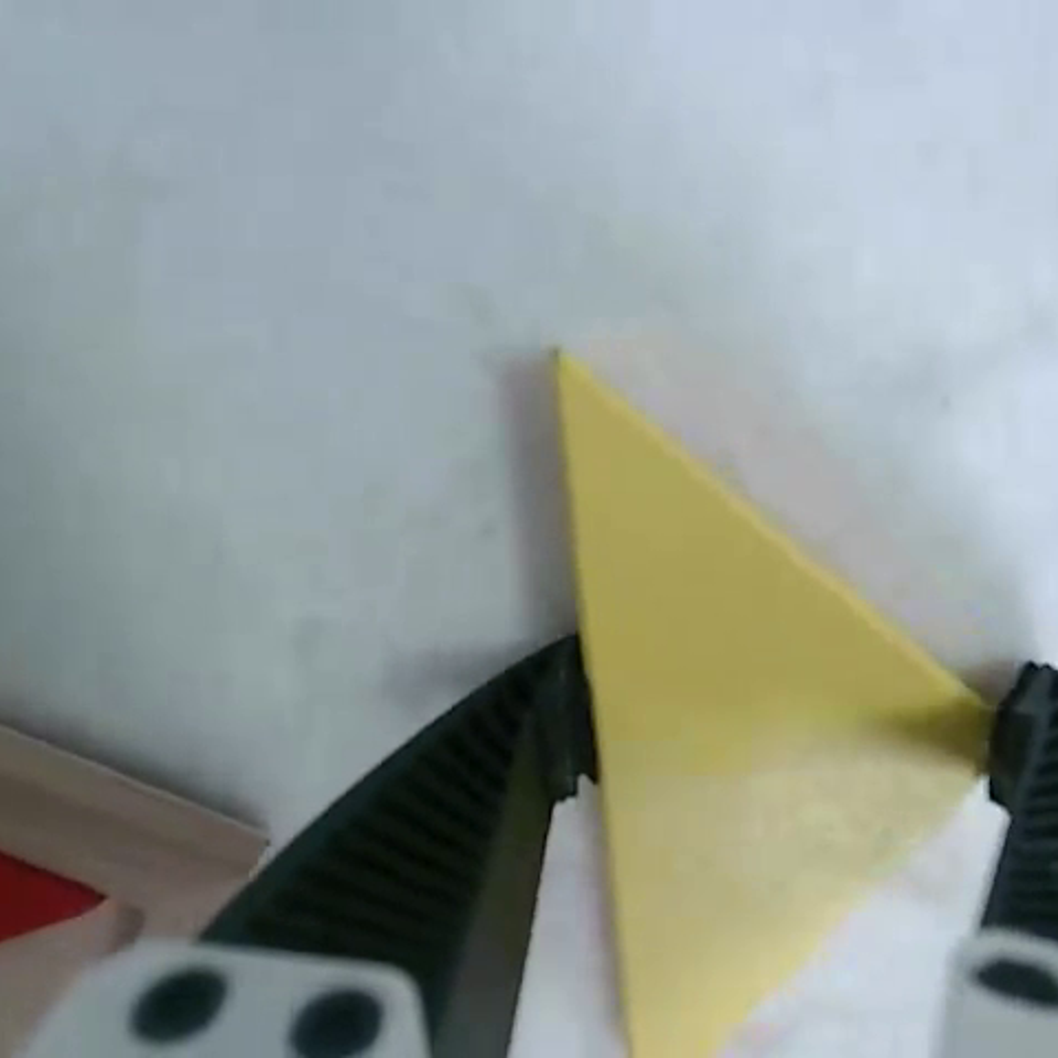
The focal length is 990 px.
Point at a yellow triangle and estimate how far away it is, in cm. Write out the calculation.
Location: (785, 743)
Opposite edges: (595, 711), (946, 673)
Apparent size = √((946 − 595)² + (711 − 673)²) = 353 px
Physical size ≈ 4.1 cm
Distance from the camera = focal length × physical size ÷ apparent size = 990 × 4.1 ÷ 353 = 11.5 cm
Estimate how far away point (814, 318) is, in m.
0.106
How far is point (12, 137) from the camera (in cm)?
10.2
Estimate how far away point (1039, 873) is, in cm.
8.7
